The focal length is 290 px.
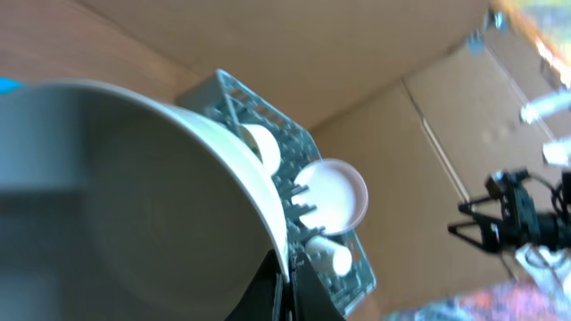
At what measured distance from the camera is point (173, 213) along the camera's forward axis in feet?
0.44

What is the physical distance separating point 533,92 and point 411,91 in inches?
14.92

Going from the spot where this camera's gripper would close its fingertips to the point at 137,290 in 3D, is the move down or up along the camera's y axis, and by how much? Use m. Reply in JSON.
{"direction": "down", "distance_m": 0.027}

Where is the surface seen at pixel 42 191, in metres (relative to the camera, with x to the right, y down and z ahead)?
(-0.100, 0.012, 0.118)

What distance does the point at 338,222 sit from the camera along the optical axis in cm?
70.3

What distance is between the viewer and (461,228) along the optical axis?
1.790ft

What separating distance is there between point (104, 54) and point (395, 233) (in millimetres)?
1031

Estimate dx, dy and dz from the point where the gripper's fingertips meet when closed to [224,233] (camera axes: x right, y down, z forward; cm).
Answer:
(-2.7, -0.1, 3.5)

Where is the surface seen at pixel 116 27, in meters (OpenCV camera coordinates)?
(-0.302, -0.238, 0.510)

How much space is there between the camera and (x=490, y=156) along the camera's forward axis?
98.2 centimetres

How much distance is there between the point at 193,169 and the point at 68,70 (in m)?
0.37

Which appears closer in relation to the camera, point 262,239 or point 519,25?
point 262,239

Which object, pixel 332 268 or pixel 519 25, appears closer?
pixel 332 268

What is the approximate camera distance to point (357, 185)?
2.375 feet

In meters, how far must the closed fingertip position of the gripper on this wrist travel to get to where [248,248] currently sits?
0.04

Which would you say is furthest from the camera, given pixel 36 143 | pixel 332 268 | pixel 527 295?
pixel 527 295

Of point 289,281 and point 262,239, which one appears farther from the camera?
point 262,239

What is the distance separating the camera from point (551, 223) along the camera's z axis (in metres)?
0.44

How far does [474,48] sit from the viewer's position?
3.448 ft

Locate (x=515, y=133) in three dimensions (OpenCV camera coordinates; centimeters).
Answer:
(76.6, -9.4, 96.0)

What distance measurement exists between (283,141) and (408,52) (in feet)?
1.74

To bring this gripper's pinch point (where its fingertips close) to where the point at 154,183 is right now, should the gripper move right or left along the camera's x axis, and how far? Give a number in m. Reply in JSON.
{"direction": "left", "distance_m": 0.058}

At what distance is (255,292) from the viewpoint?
65mm

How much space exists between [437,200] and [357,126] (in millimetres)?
412

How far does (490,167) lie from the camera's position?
3.208ft

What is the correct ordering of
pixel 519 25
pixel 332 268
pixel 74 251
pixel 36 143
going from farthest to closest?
pixel 519 25 > pixel 332 268 > pixel 74 251 > pixel 36 143

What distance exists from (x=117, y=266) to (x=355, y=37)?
0.82 m
